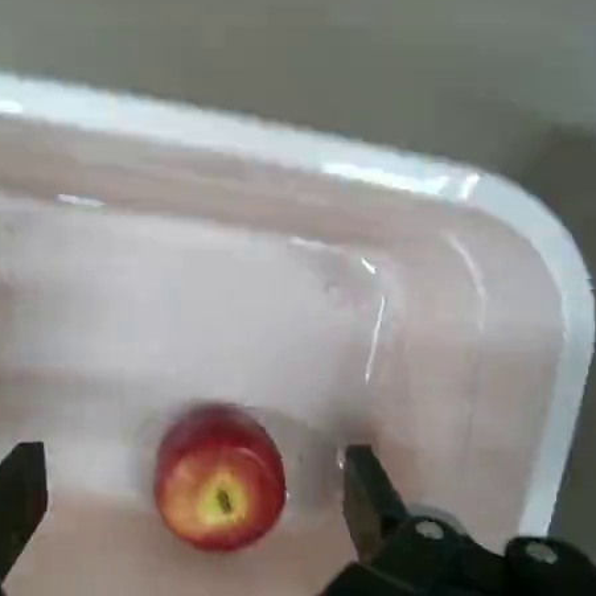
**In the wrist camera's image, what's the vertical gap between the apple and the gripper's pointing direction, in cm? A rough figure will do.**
down by 7

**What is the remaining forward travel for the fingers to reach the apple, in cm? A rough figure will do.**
10

